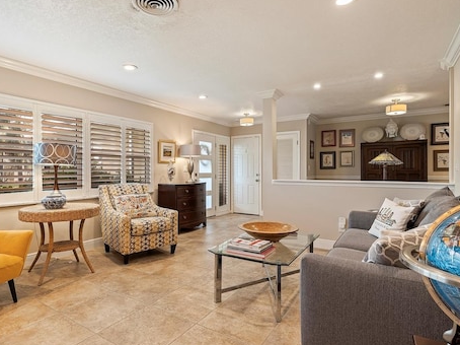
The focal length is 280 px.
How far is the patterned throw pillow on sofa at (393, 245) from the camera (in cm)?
136.7
